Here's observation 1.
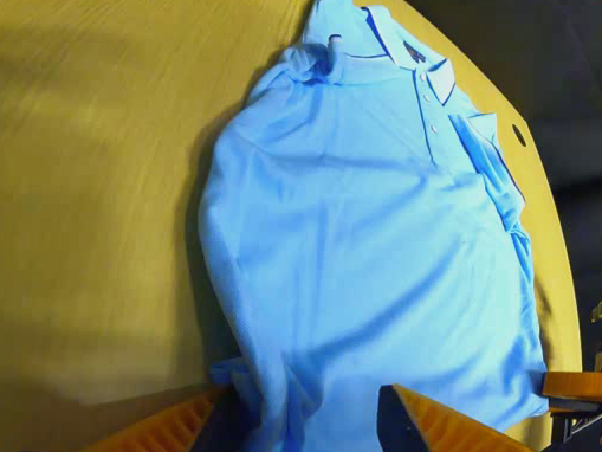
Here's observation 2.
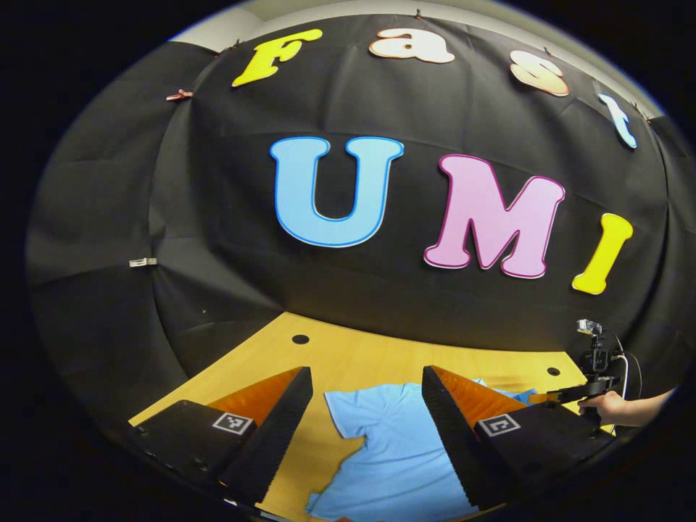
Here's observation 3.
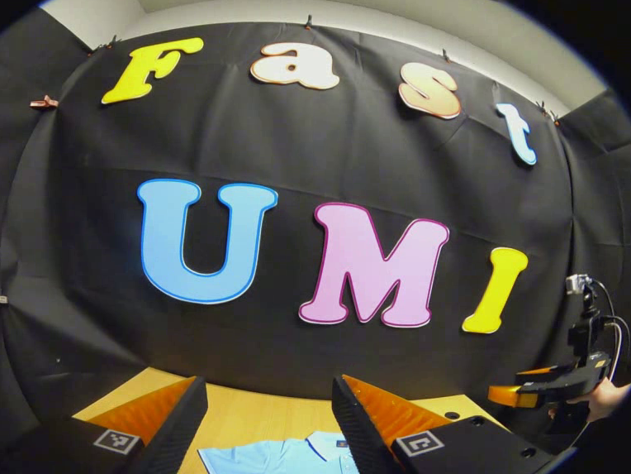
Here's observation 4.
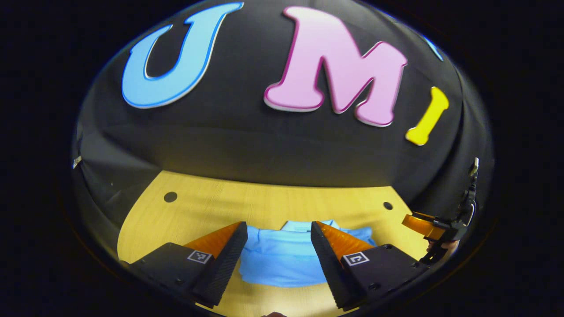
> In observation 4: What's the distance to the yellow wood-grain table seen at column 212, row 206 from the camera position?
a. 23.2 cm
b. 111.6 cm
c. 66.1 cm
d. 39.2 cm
d
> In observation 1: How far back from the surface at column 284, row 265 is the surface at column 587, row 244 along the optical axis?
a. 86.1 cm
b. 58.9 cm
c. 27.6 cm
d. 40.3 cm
b
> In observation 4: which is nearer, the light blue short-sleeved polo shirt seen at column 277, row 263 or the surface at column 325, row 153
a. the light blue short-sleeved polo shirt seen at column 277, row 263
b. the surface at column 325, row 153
a
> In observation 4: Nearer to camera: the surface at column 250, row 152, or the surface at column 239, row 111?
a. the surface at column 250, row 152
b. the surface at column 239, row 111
b
